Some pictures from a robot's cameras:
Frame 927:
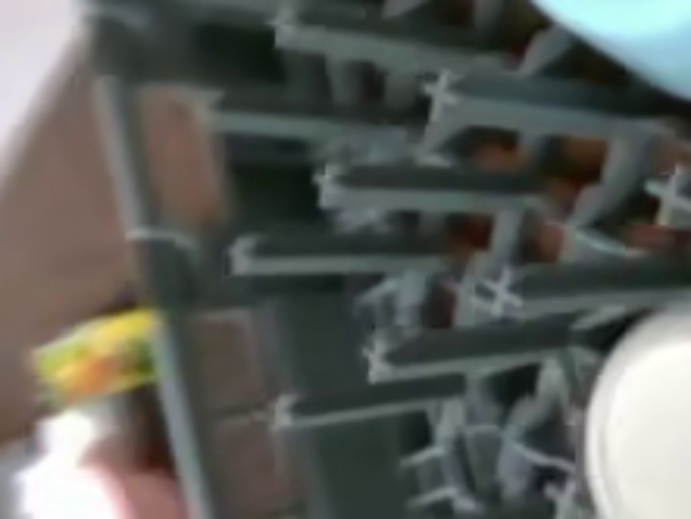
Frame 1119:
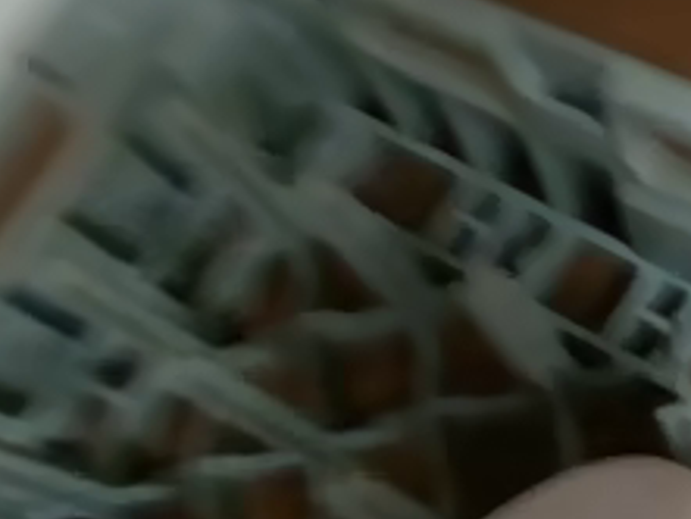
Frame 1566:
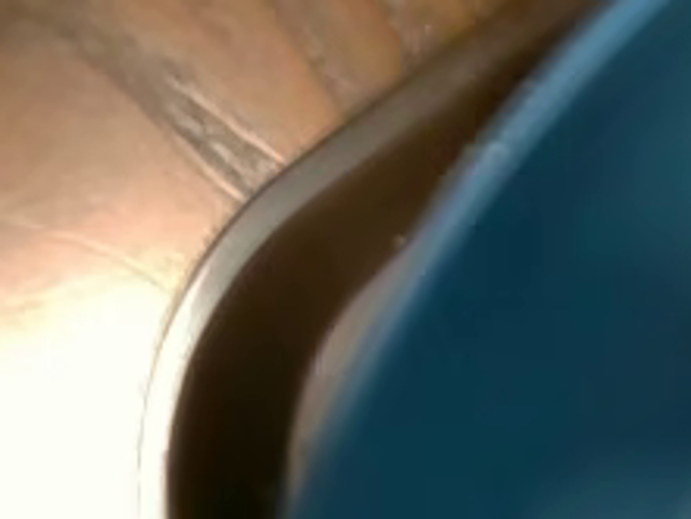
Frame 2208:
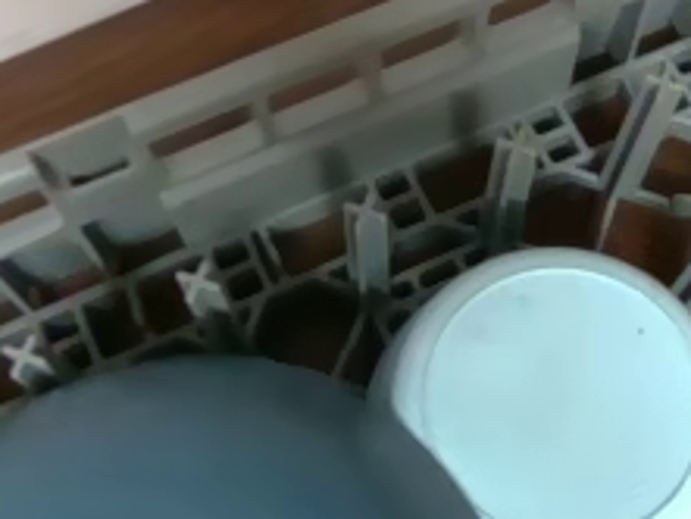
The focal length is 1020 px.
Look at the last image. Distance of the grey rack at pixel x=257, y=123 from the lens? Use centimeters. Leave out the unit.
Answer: 35
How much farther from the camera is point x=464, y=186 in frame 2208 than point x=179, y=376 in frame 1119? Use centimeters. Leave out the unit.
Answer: 9
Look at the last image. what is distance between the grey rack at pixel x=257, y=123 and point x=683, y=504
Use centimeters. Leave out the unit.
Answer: 18
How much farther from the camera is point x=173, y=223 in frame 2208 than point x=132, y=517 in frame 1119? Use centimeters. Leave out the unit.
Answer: 5
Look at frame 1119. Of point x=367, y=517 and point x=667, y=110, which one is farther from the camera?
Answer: point x=367, y=517
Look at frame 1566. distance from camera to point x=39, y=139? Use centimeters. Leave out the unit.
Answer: 12
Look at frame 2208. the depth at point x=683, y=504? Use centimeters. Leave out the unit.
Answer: 27
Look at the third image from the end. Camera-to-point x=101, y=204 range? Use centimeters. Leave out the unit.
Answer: 33
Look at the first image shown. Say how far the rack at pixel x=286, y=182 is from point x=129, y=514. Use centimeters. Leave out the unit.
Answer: 21
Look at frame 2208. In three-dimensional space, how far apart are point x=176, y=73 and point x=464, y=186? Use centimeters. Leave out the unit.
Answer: 13
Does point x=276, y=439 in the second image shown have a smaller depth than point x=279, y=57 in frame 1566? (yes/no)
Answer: no
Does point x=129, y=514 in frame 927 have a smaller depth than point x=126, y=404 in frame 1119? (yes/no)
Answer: no
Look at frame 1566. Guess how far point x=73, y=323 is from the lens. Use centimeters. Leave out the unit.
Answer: 13
